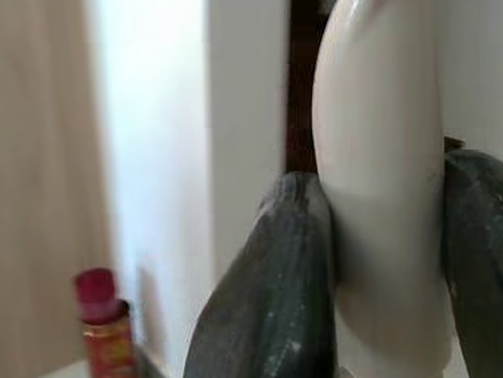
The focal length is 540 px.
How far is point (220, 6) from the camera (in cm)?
79.5
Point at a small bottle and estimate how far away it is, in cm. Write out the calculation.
Pixel: (107, 331)
Opposite edges: (85, 344), (131, 337)
Span in pixels = sqrt((131 - 85)**2 + (344 - 337)**2) = 47 px
Physical span ~ 8.7 cm
Distance = focal length * physical span / span in pixels = 540 * 8.7 / 47 = 100.0 cm
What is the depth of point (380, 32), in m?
0.074
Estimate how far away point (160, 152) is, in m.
0.960
